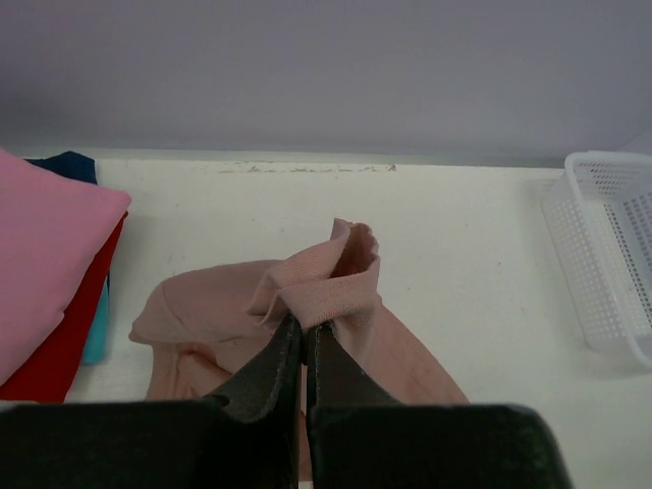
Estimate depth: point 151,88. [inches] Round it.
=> Around 19 in.
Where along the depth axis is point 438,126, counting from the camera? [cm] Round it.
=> Around 63 cm.
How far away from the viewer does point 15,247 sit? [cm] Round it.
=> Around 39 cm.
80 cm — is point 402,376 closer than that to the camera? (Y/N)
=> Y.
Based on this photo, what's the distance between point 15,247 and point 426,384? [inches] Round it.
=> Around 20 in.
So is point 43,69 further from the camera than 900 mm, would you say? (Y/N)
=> N.
